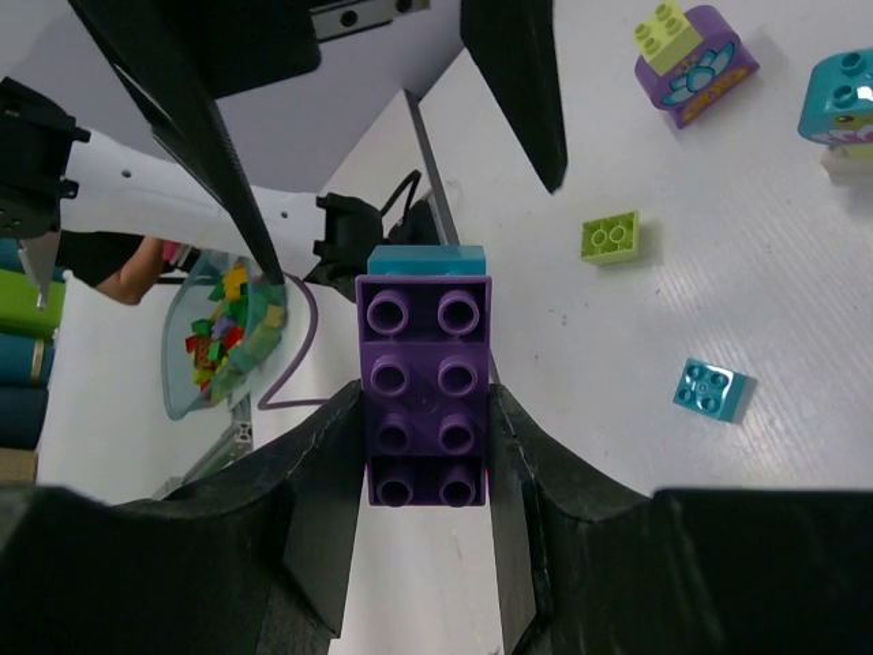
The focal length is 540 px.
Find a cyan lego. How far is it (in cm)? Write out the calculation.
Location: (711, 389)
Opposite edges: (702, 414), (717, 368)
Size in the image = √((717 - 702)² + (414 - 368)²) = 48 px
True size ≈ 3.0 cm
Distance = focal length · true size / size in the image = 540 · 3.0 / 48 = 33.8 cm
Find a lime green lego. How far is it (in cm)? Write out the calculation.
Location: (610, 239)
Opposite edges: (607, 217), (613, 263)
Size in the image = √((613 - 607)² + (263 - 217)²) = 46 px
True size ≈ 3.6 cm
Distance = focal length · true size / size in the image = 540 · 3.6 / 46 = 42.3 cm
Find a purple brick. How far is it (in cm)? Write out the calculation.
Location: (426, 328)
Opposite edges: (423, 277), (423, 504)
Size in the image = 504 - 277 = 227 px
True size ≈ 6.0 cm
Distance = focal length · true size / size in the image = 540 · 6.0 / 227 = 14.3 cm
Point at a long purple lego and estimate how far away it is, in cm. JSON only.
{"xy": [711, 71], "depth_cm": 35.9}
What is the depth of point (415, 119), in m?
0.683
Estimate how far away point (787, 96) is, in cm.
34.7
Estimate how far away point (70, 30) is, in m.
0.551
